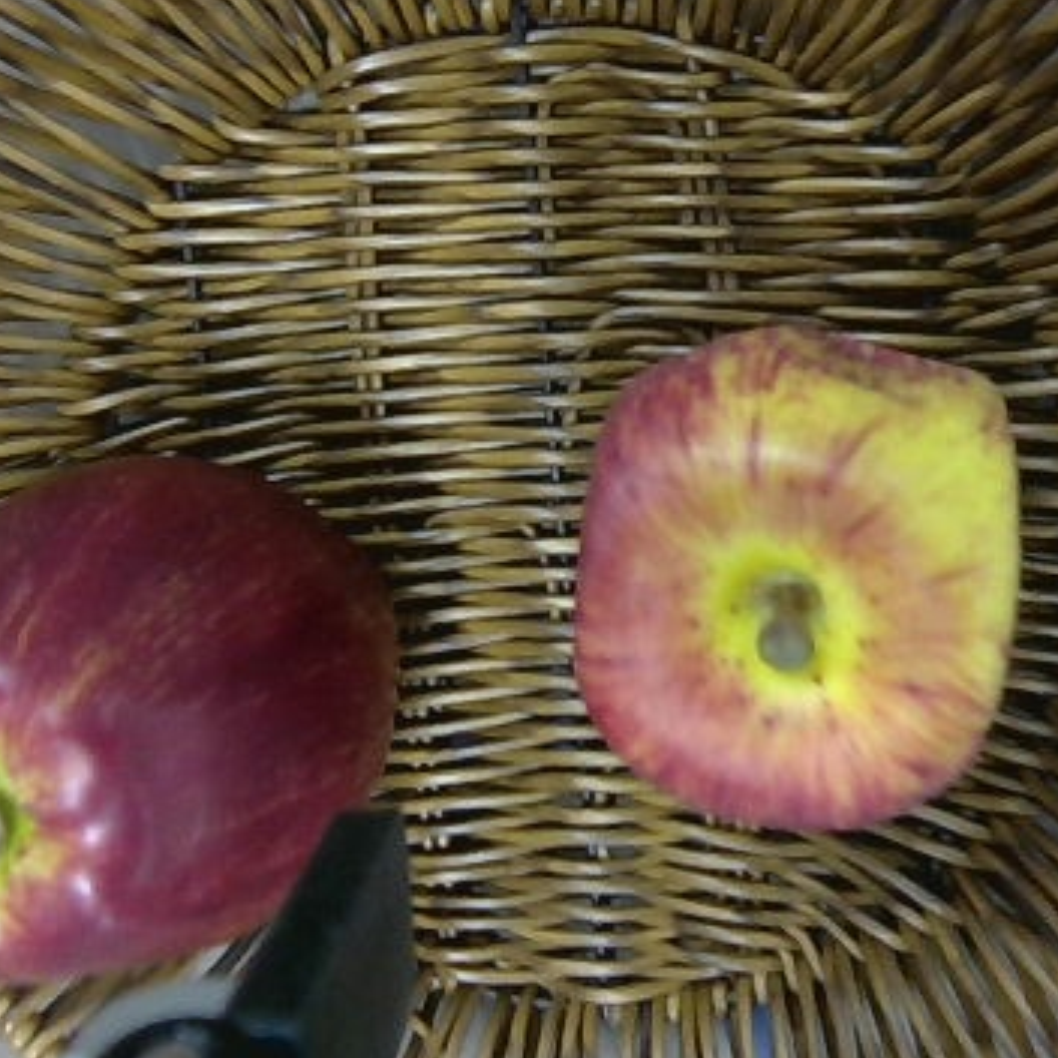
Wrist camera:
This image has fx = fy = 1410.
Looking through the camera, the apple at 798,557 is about 177 millimetres away.
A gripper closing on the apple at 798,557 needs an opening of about 56 millimetres.
